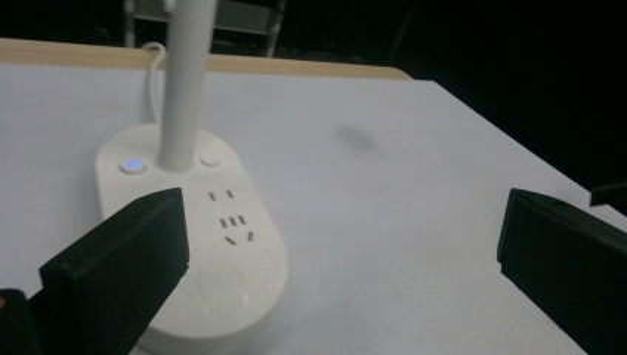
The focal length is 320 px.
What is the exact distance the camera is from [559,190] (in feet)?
1.69

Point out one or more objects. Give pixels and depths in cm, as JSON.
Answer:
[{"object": "plain round button", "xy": [210, 157], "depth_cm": 24.6}, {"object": "blue-lit button", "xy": [133, 164], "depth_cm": 21.5}]

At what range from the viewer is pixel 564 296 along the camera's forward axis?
0.229ft

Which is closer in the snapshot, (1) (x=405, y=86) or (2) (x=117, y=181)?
(2) (x=117, y=181)

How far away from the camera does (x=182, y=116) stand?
0.20 meters

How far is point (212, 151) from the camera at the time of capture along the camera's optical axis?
25.5 cm

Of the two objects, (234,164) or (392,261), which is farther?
(392,261)

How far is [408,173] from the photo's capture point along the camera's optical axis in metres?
0.40

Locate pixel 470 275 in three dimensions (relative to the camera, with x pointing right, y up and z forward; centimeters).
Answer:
(14.8, -9.2, 30.0)

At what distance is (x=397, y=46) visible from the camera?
1.54m

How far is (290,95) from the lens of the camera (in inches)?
17.22

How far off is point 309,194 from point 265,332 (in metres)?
0.14

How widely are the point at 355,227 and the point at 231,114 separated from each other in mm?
185

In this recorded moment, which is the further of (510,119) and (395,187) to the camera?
(510,119)

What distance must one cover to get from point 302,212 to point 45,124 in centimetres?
22.2

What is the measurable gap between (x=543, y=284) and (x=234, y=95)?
1.214 ft

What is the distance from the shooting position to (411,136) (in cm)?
47.3

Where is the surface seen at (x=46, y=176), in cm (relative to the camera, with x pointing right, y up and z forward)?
(-18.9, 0.1, 22.5)
